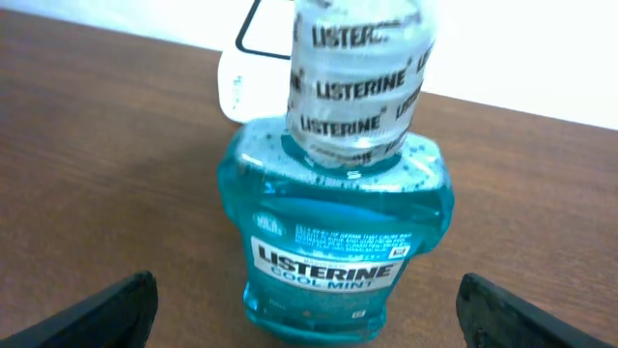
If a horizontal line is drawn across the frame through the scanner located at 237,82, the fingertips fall below it.
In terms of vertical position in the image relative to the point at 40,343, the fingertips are further up.
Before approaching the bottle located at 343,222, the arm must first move 1.1 centimeters right and 2.0 centimeters up.
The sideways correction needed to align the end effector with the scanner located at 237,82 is 6.4 centimeters left.
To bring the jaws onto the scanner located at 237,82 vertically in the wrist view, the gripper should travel 2.8 centimeters up.
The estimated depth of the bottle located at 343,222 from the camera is 9.1 centimeters.
